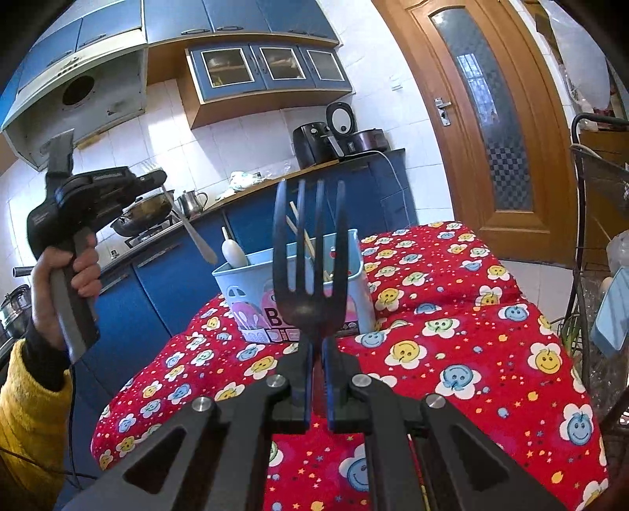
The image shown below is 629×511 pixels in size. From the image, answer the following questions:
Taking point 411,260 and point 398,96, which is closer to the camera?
point 411,260

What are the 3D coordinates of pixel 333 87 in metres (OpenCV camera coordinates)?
(0.124, -1.235, 1.257)

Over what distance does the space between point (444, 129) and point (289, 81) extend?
3.108 feet

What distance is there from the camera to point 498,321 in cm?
18.9

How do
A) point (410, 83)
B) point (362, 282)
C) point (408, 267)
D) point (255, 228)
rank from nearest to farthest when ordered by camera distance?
point (362, 282) → point (408, 267) → point (255, 228) → point (410, 83)

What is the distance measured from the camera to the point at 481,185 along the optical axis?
43.09 inches

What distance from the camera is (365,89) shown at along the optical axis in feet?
4.267

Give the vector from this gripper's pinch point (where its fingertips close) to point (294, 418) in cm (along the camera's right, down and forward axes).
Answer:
(-0.8, 0.9, -6.4)

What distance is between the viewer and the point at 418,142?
50.41 inches

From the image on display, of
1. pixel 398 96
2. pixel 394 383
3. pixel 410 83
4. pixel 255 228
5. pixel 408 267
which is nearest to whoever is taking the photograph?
pixel 394 383

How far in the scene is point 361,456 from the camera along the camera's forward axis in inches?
5.15

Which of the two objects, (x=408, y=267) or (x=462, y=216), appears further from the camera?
(x=462, y=216)

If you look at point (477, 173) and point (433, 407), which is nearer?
point (433, 407)

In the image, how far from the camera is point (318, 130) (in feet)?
3.969

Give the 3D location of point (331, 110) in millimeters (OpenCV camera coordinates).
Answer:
(112, -1096, 1359)

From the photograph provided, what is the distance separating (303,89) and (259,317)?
1.418m

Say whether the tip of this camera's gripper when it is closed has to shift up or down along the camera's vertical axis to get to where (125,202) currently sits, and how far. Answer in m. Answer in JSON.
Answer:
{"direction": "up", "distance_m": 0.121}

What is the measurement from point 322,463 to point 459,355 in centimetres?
14.7

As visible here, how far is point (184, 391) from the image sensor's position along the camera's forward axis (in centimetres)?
25.7

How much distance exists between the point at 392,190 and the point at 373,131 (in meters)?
0.404

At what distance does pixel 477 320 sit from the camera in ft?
0.668

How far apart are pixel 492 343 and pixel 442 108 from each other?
1.436 meters

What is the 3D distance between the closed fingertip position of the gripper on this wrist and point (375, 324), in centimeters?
19.0

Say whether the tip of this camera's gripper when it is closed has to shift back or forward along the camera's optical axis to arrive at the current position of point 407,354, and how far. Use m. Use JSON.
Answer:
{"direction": "forward", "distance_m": 0.080}

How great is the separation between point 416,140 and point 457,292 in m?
1.423

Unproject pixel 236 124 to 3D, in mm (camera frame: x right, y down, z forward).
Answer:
(-485, -917, 1227)

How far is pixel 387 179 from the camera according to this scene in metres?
1.332
